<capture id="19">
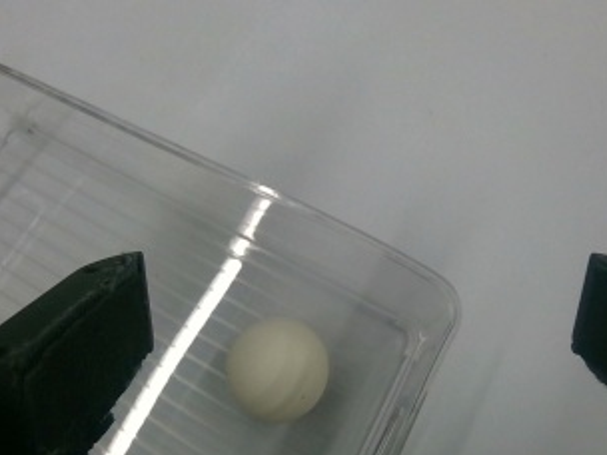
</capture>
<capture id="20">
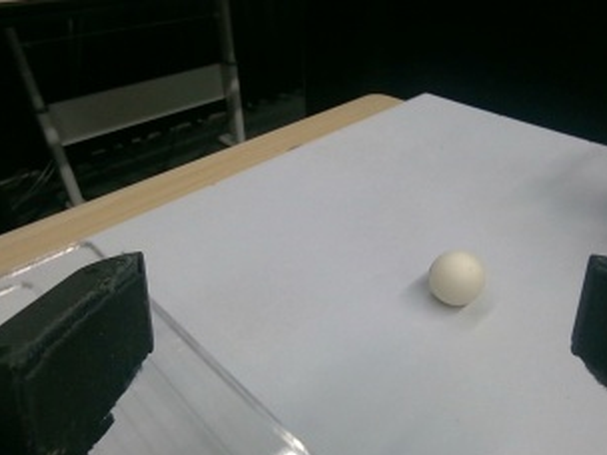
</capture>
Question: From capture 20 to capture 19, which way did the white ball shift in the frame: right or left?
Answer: left

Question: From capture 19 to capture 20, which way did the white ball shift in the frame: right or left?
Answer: right

